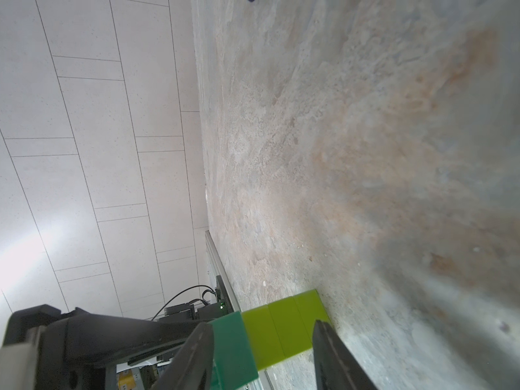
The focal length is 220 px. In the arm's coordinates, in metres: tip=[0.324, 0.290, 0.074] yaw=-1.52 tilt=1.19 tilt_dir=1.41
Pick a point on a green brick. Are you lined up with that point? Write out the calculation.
Green brick: at (263, 339)
Going straight down, the gripper lands at: (366, 297)
Error right in the picture ≈ -0.032 m
Error up in the picture ≈ -0.037 m
Picture right, in the arm's axes = (cos(yaw), sin(yaw)) = (cos(-1.52), sin(-1.52)) = (0.051, -0.999)
Picture up, in the arm's axes = (-sin(yaw), cos(yaw)) = (0.999, 0.051)
Move = error right * picture right + error up * picture up = -0.032 * (0.051, -0.999) + (-0.037) * (0.999, 0.051) = (-0.039, 0.030) m
Goal = tip + move = (0.324, 0.290) + (-0.039, 0.030) = (0.285, 0.320) m
Distance to move = sqrt((-0.039)^2 + 0.030^2) = 0.049 m
Lined up (within 0.02 m)? 0.049 >= 0.02, so no
